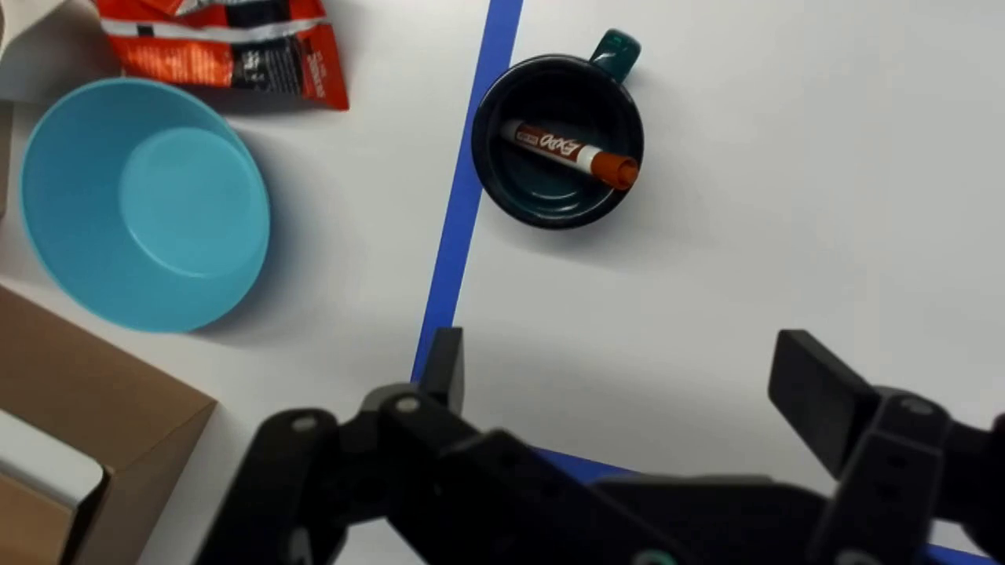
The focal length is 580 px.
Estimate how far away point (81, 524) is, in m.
0.375
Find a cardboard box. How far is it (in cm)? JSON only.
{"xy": [94, 369], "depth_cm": 45.0}
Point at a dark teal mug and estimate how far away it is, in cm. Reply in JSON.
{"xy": [513, 191], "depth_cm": 37.2}
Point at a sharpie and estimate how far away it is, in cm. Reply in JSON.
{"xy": [562, 147], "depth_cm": 36.0}
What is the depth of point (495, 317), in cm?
46.4
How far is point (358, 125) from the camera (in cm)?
43.5
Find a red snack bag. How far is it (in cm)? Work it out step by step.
Position in the image: (275, 67)
Edges: (115, 55), (339, 55)
Apparent size = 339 - 115 = 224 px
True size ~ 15.1 cm
Distance from the camera = focal length * true size / apparent size = 580 * 15.1 / 224 = 39.1 cm
